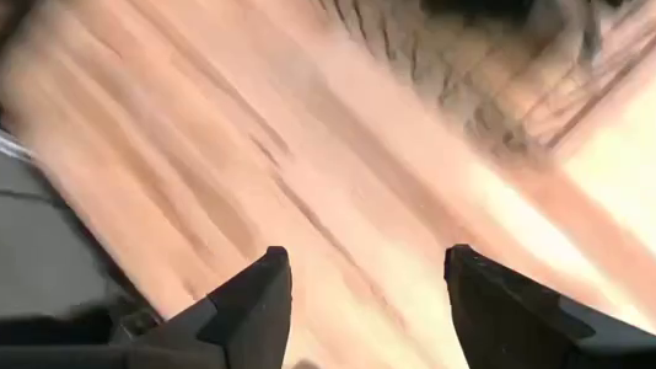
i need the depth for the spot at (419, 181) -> 41.7 centimetres.
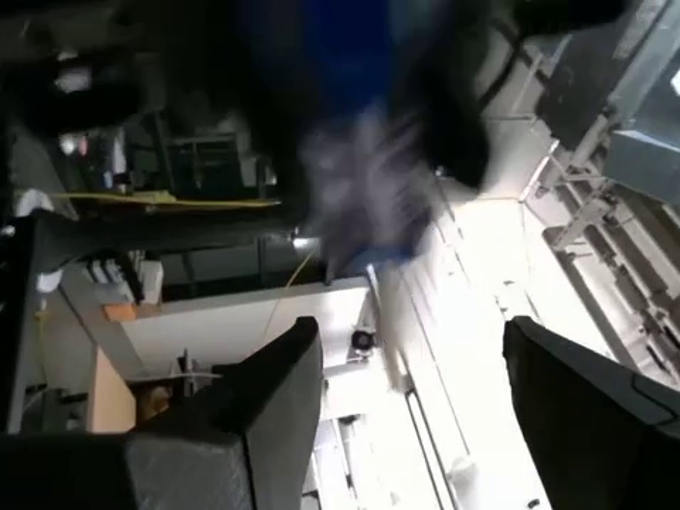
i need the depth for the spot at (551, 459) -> 7.9 centimetres.
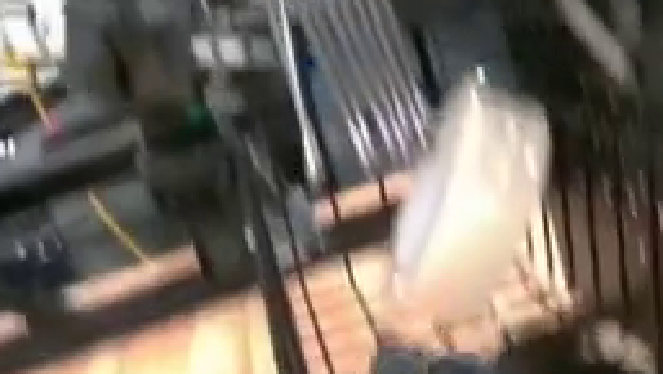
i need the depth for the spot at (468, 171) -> 41.3 centimetres.
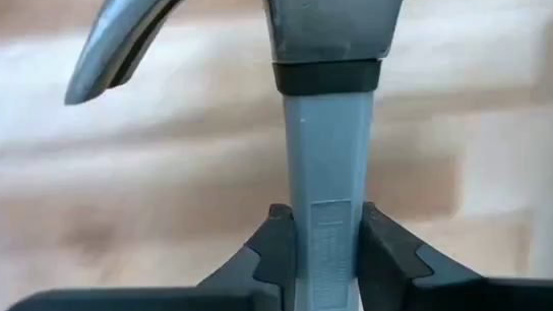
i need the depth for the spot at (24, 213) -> 13.9 centimetres.
